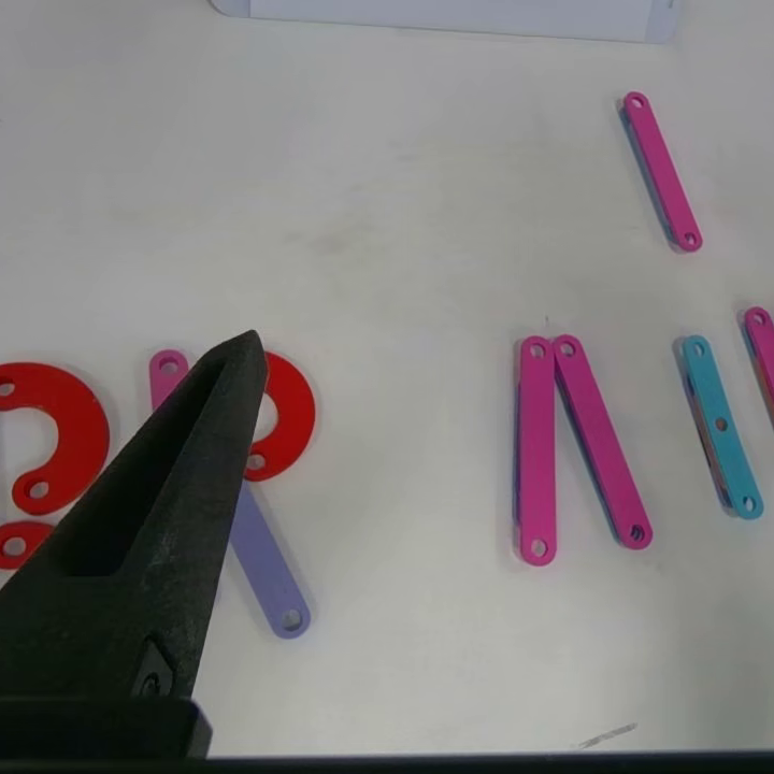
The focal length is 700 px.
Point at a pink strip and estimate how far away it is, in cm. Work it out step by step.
Position in the image: (614, 482)
Endpoints: (559, 337), (640, 549)
Size in pixels = sqrt((640 - 559)^2 + (549 - 337)^2) = 227 px
True size: about 12.9 cm
Distance = focal length * true size / size in pixels = 700 * 12.9 / 227 = 39.8 cm
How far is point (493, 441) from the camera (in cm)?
38.5
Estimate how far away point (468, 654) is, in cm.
34.2
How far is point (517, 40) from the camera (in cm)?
50.0
